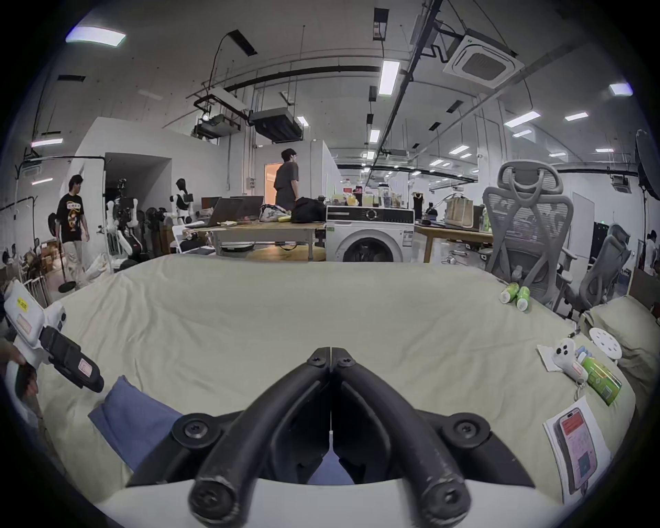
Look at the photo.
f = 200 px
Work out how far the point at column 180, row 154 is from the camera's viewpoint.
343.4 cm
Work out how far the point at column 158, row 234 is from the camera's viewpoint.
331.1 cm
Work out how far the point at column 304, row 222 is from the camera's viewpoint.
120.4 cm
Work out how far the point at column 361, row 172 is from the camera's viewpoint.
696.1 cm
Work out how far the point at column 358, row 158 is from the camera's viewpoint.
694.4 cm
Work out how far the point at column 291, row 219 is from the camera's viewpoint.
124.9 cm
